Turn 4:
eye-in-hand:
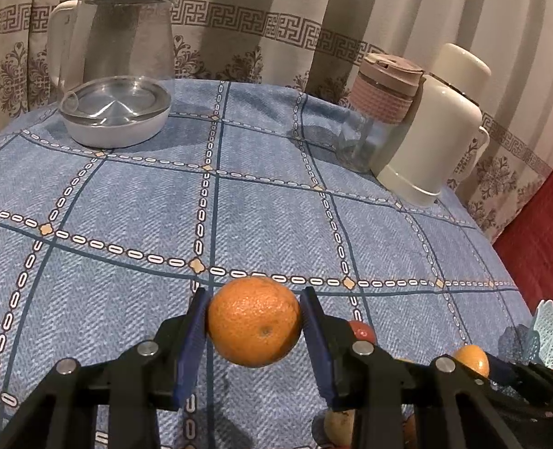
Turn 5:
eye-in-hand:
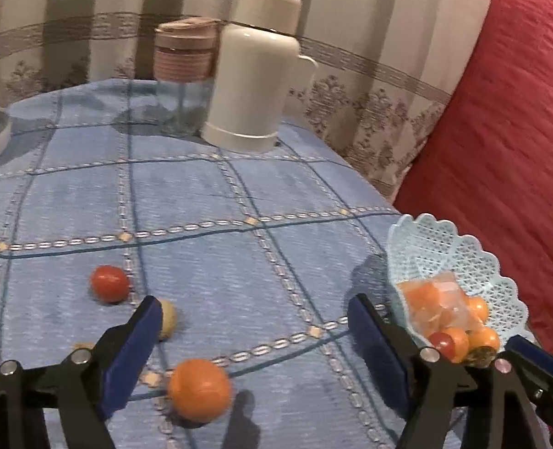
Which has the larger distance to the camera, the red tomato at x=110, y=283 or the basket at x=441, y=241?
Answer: basket
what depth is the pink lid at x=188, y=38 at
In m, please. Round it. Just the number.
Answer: 0.28
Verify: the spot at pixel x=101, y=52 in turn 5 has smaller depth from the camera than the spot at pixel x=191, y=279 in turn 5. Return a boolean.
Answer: False
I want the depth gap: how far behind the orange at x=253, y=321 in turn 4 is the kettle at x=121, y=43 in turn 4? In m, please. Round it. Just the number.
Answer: 0.14
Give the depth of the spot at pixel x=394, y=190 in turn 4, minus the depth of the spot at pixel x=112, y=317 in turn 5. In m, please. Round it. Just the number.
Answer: 0.22
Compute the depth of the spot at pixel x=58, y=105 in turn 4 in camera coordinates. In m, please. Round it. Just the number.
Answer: 0.25
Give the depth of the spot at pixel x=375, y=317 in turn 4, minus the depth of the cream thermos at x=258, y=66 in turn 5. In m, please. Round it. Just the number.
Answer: -0.11
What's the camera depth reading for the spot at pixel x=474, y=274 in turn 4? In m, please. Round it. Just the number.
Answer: 0.31
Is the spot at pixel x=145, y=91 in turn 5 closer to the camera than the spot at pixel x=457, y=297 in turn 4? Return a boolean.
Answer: False
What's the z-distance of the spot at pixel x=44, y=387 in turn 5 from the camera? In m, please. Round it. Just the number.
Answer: 0.05
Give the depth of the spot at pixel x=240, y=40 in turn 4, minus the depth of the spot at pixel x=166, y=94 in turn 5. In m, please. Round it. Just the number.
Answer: 0.06
